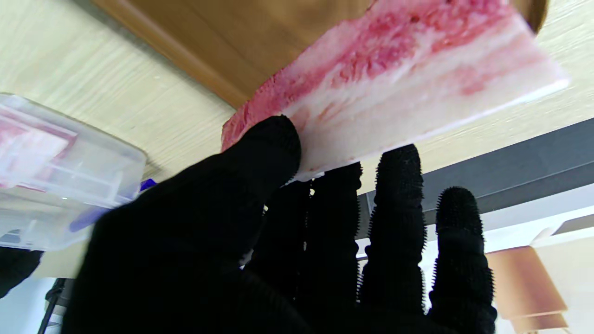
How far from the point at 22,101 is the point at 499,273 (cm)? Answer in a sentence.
The direct distance between the point at 499,273 and the point at 22,101 works out to 51.8 centimetres.
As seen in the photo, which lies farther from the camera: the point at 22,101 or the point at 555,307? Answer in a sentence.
Between the point at 555,307 and the point at 22,101, the one that lies farther from the camera is the point at 555,307.
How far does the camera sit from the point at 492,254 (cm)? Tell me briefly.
The point at 492,254 is at a depth of 32.6 centimetres.
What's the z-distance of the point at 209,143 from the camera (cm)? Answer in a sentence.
In camera coordinates, the point at 209,143 has a depth of 26.7 centimetres.
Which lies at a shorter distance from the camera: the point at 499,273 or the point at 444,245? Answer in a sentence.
Between the point at 499,273 and the point at 444,245, the one that comes first in depth is the point at 444,245.
